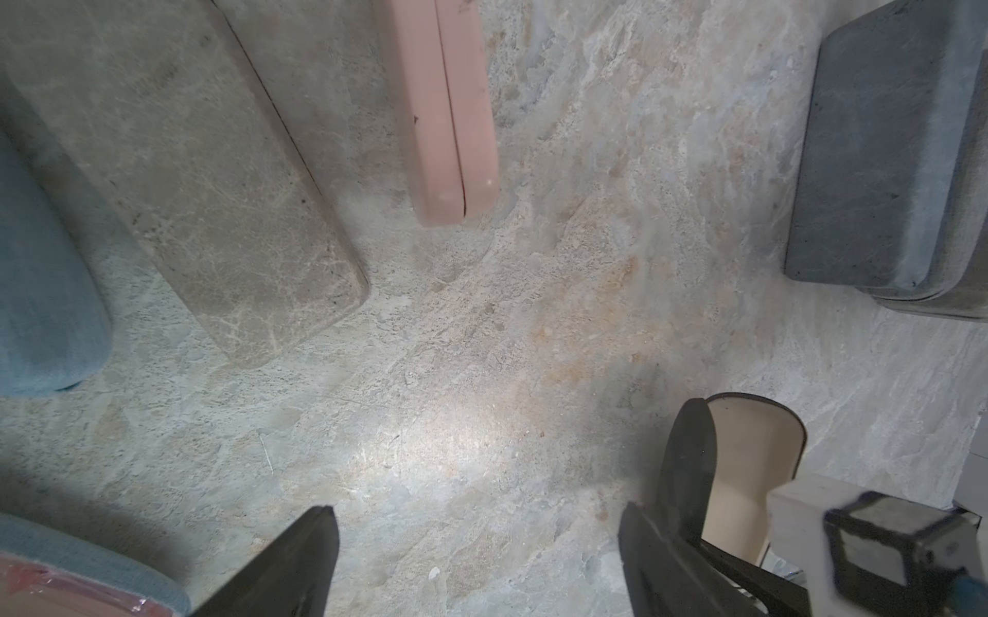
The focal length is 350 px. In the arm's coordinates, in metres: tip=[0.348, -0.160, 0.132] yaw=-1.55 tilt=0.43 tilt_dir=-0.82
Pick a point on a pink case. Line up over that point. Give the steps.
Pink case: at (430, 31)
Where the gripper would land: (419, 374)
Offset right in the picture ≈ -0.002 m
Offset up in the picture ≈ 0.133 m
Picture right, in the arm's axes = (cos(yaw), sin(yaw)) = (cos(-1.55), sin(-1.55)) = (0.021, -1.000)
Picture up, in the arm's axes = (-sin(yaw), cos(yaw)) = (1.000, 0.021)
Move = offset right · picture right + offset up · picture up = -0.002 · (0.021, -1.000) + 0.133 · (1.000, 0.021) = (0.133, 0.005) m
Target = tip + move = (0.348, -0.160) + (0.133, 0.005) = (0.481, -0.155) m
Distance to move = √(0.133² + 0.005²) = 0.133 m
Lined up before moving (within 0.02 m)? 0.133 ≥ 0.02, so no
